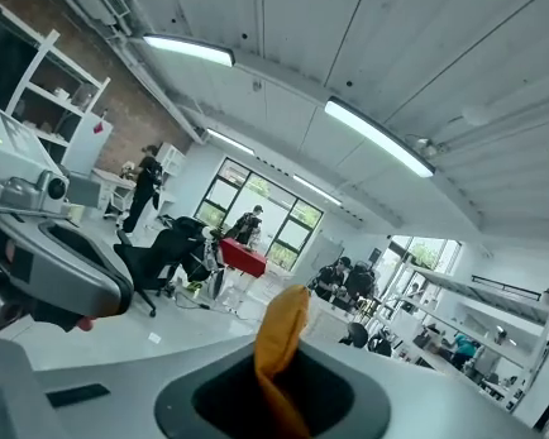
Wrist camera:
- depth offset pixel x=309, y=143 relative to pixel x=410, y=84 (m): 1.9
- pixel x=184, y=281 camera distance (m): 2.6
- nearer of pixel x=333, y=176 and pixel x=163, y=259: pixel x=163, y=259
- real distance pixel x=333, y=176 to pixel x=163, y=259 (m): 3.2
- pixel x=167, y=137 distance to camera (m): 4.3
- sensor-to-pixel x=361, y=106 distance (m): 1.8
